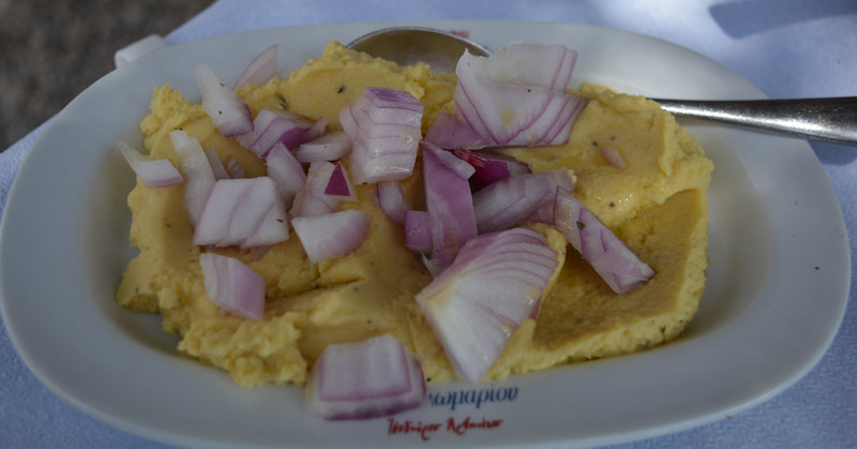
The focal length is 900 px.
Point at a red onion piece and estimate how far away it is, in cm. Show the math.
Location: (486, 297)
Endpoints: (447, 357), (534, 230)
Size in the image = √((534 − 447)² + (357 − 230)²) = 154 px
True size ≈ 3.7 cm
Depth = focal length × true size / size in the image = 900 × 3.7 / 154 = 21.6 cm
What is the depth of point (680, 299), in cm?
23.3
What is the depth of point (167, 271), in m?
0.230
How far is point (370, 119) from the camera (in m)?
0.246
